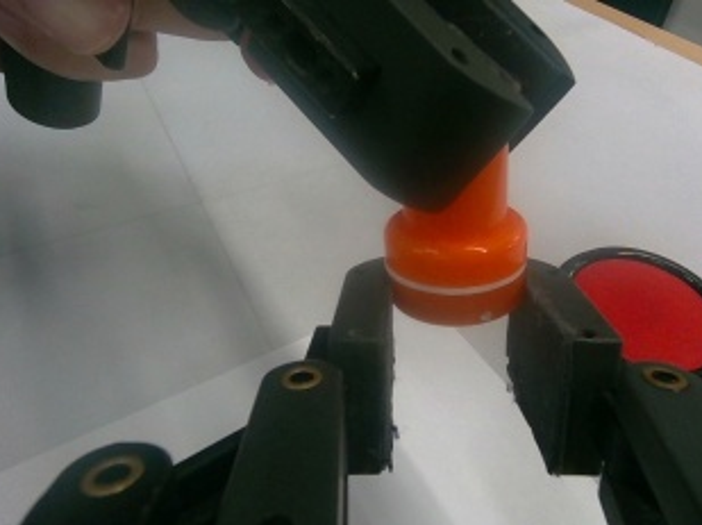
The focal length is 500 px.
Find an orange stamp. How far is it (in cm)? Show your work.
Position in the image: (457, 262)
Edge pixels: (384, 262), (525, 227)
Size in the image = sqrt((525 - 384)**2 + (262 - 227)**2) = 145 px
Actual size ~ 2.2 cm
Distance from the camera = focal length * actual size / size in the image = 500 * 2.2 / 145 = 7.6 cm
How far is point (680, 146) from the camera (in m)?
0.29
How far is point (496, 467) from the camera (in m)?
0.15
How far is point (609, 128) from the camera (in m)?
0.30
